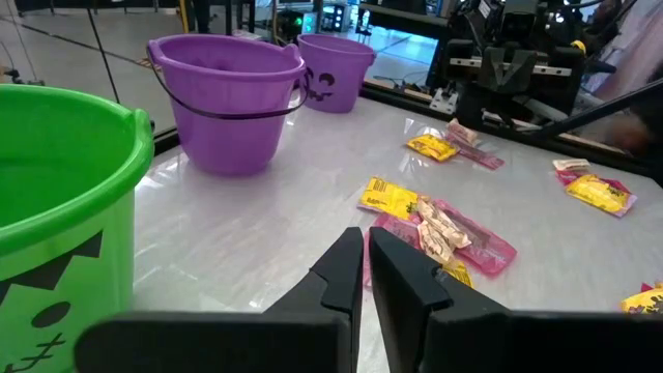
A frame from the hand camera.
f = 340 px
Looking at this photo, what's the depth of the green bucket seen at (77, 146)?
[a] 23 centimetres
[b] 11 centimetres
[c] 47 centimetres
[a] 23 centimetres

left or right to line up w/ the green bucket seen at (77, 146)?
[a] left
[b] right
[a] left

